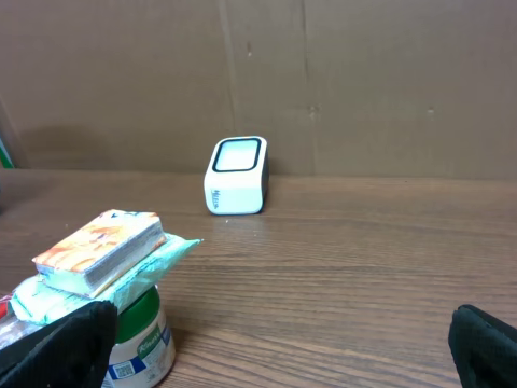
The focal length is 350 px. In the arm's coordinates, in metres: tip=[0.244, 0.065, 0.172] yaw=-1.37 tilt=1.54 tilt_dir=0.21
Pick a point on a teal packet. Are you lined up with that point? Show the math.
Teal packet: pixel (42, 303)
Going straight down, the gripper lands: below the picture
Gap right in the picture ~ -0.172 m
Gap up in the picture ~ 0.104 m
Picture right, in the arm's axes = (cos(yaw), sin(yaw)) = (cos(-1.37), sin(-1.37)) = (0.199, -0.980)
Picture up, in the arm's axes = (-sin(yaw), cos(yaw)) = (0.980, 0.199)
Move = gap right * picture right + gap up * picture up = -0.172 * (0.199, -0.980) + 0.104 * (0.980, 0.199) = (0.068, 0.189) m
New position = tip + move = (0.244, 0.065) + (0.068, 0.189) = (0.312, 0.254) m
Length of the move = sqrt(0.068**2 + 0.189**2) = 0.201 m
Lined up (within 0.02 m)? 0.201 >= 0.02, so no
